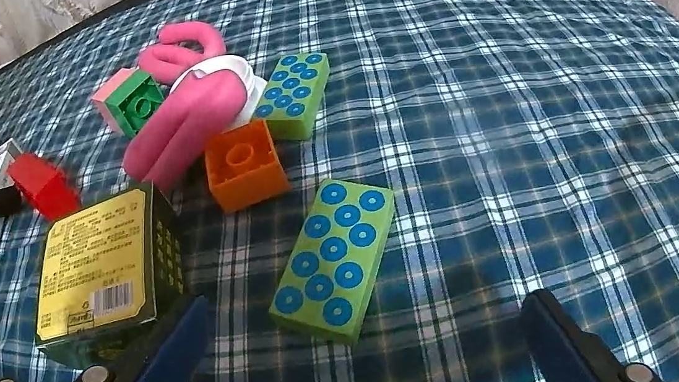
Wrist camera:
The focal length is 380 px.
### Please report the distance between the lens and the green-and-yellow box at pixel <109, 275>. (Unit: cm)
About 11.5 cm.

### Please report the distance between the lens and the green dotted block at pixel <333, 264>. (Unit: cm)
About 13.2 cm.

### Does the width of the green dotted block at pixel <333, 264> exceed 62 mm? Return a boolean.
False

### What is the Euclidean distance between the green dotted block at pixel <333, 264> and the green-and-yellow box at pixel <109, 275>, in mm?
Roughly 85 mm.

